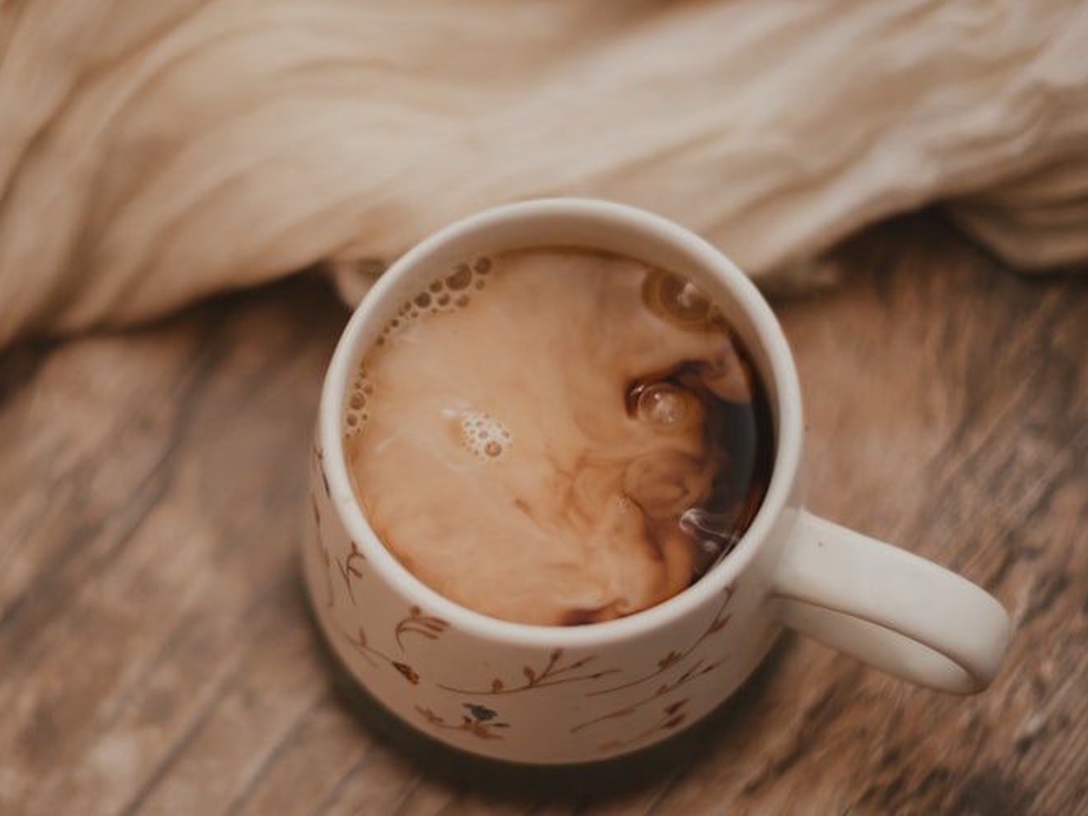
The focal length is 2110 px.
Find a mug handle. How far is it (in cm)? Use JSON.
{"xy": [888, 607], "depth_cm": 35.5}
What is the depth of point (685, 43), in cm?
44.0
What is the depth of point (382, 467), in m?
0.39
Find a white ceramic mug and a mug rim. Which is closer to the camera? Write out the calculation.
White ceramic mug: pixel (662, 638), depth: about 35.2 cm
Mug rim: pixel (566, 236), depth: about 39.1 cm
Compare the depths: 35.2 < 39.1
Answer: white ceramic mug
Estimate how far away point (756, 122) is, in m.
0.43
